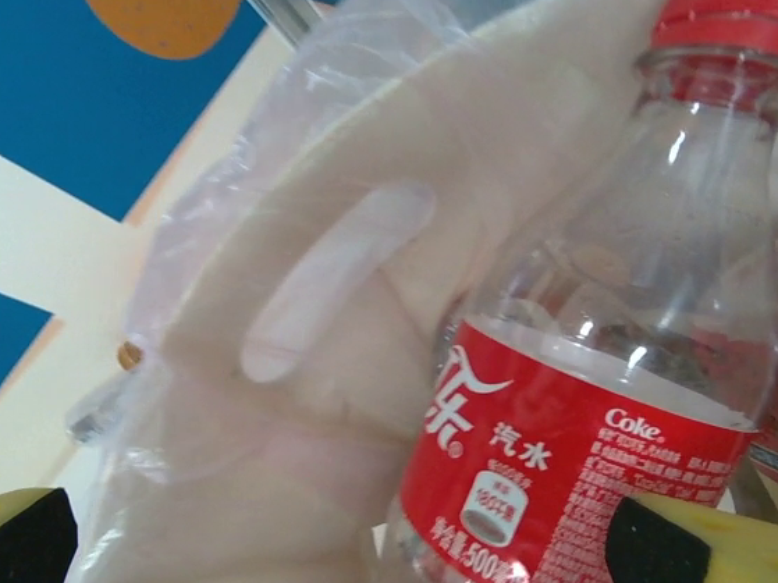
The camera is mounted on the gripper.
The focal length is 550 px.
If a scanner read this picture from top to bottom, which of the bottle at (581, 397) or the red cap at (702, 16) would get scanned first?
the red cap
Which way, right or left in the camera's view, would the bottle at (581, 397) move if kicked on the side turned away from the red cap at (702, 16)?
right
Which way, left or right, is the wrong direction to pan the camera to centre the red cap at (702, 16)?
left
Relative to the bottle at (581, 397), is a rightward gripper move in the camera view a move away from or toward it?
toward
